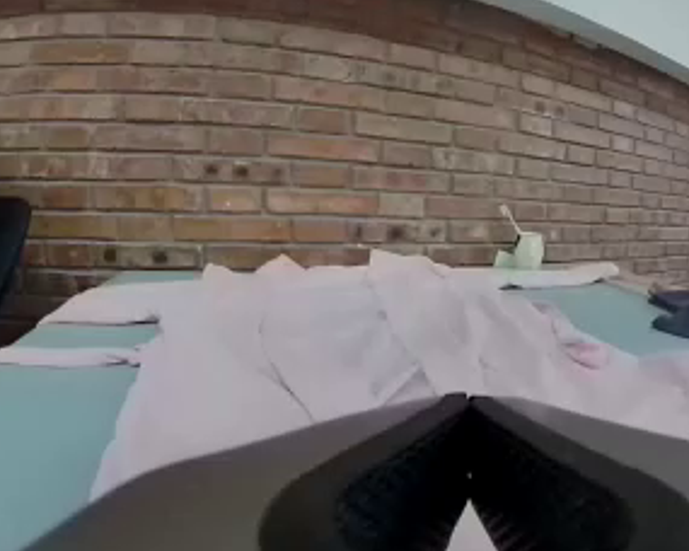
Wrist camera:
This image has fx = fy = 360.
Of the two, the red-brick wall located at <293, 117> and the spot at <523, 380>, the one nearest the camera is the spot at <523, 380>.
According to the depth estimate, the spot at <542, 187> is 85.8 centimeters from the camera.
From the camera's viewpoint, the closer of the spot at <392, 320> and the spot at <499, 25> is the spot at <392, 320>.
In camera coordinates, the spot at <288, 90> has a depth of 72.9 centimeters.
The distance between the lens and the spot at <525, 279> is 73.1 centimeters.
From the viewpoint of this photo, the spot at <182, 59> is 68.7 centimeters away.
